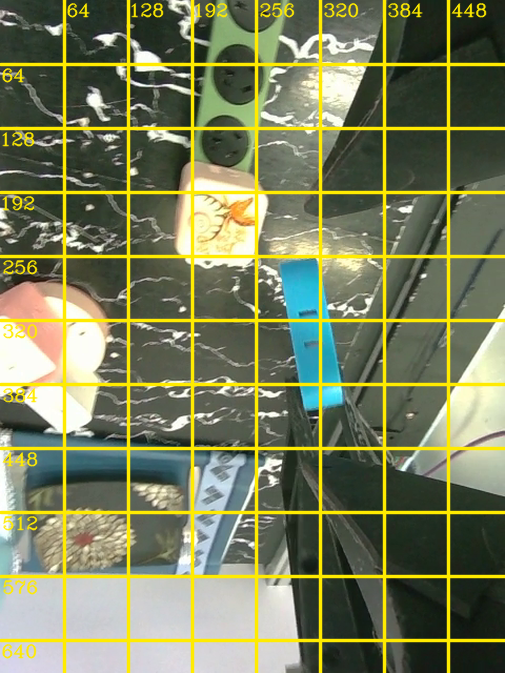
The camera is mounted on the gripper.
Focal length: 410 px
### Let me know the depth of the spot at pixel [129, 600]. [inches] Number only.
26.0

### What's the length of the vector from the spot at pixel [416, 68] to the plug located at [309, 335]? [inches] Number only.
4.2

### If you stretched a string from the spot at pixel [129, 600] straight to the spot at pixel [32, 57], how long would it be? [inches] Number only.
28.9

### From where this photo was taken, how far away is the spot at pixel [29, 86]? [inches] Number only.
11.7

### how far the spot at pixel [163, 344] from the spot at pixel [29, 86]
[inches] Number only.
9.7

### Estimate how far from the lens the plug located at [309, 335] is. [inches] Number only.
6.4

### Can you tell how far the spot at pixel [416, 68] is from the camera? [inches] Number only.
2.6

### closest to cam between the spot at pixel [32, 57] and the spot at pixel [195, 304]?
spot at pixel [32, 57]

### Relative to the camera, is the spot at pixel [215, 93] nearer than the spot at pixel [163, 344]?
yes

